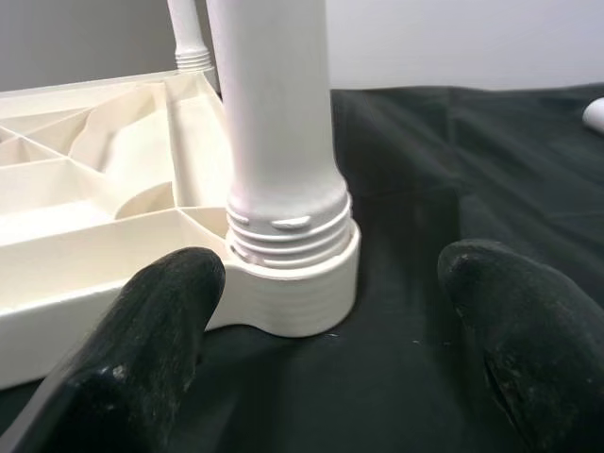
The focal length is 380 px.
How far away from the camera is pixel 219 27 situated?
10.6 centimetres

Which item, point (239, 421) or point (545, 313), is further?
point (239, 421)

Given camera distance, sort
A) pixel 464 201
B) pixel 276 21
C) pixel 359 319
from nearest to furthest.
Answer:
1. pixel 276 21
2. pixel 359 319
3. pixel 464 201

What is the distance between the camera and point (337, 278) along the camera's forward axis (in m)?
0.13

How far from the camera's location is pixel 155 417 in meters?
0.06

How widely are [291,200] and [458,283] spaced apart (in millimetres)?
57

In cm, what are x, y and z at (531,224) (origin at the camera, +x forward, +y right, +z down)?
(18.1, 11.1, 0.2)

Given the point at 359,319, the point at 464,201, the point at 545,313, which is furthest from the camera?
the point at 464,201

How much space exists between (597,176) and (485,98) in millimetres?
179

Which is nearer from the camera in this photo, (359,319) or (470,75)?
(359,319)

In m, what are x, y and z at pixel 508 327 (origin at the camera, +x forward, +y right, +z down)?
(0.071, 0.039, 0.020)

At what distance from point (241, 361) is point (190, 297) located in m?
0.06

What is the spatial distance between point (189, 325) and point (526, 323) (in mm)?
64

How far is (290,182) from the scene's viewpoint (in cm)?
12.2

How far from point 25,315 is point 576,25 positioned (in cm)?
49.5

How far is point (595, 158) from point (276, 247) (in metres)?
0.23

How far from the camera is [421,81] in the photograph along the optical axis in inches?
17.01

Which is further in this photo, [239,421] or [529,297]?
[239,421]

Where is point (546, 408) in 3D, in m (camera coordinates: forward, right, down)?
(0.062, 0.041, 0.031)

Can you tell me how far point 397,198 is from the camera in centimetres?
21.0

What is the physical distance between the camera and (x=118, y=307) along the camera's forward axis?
65 mm

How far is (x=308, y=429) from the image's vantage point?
0.11m

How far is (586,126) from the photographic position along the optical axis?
0.29 meters
